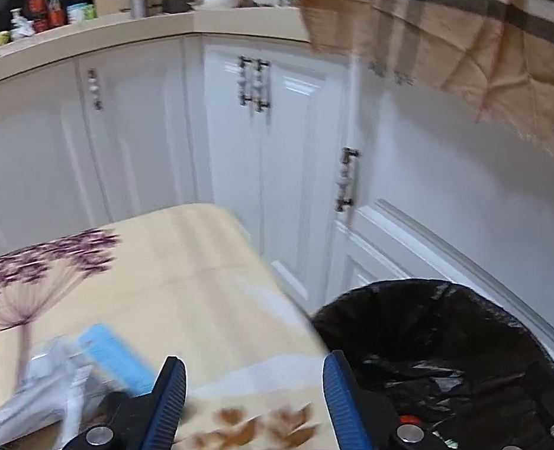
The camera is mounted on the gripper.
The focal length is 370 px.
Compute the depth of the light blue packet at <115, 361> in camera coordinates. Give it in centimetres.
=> 16.9cm
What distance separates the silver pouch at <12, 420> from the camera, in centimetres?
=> 11.9cm
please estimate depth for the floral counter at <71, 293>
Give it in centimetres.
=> 22.7cm
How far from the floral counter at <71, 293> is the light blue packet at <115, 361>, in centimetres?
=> 8.8cm
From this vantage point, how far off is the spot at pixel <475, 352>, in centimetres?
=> 33.7cm
